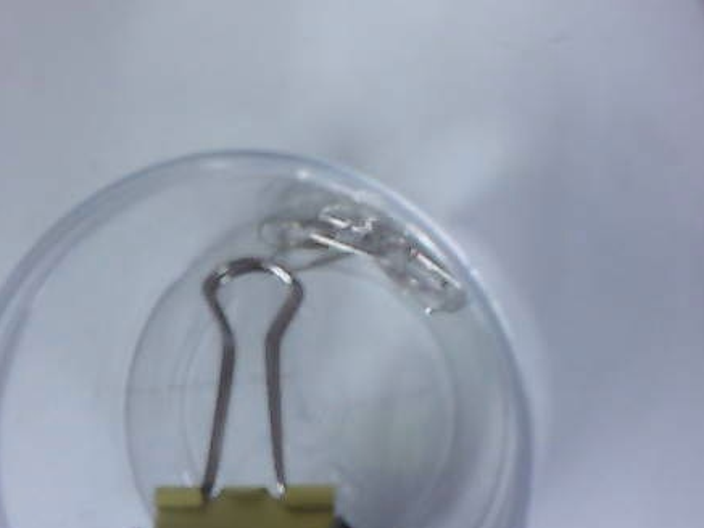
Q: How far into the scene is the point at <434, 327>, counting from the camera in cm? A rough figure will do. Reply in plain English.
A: Looking through the camera, the point at <434, 327> is about 18 centimeters away.
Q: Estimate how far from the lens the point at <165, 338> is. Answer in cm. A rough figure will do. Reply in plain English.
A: The point at <165, 338> has a depth from the camera of 19 centimeters.
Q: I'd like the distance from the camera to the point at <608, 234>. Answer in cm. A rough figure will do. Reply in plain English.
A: The distance from the camera to the point at <608, 234> is 17 centimeters.
